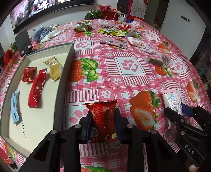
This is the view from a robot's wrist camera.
the gold packet at pixel (54, 68) vs the cranberry packet at pixel (172, 102) closest: the cranberry packet
sensor-to-grey tray at pixel (62, 87) distance: 13 centimetres
lens-to-point at (145, 113) distance: 13 centimetres
the red snack packet at pixel (103, 119) depth: 10 centimetres
camera depth of the point at (86, 35): 27 centimetres
distance from the red snack packet at pixel (103, 119) to the gold packet at pixel (54, 68): 15 centimetres
more remote of the point at (131, 84) and the point at (133, 54): the point at (133, 54)
the point at (145, 113) → the cranberry packet at pixel (172, 102) length: 7 centimetres
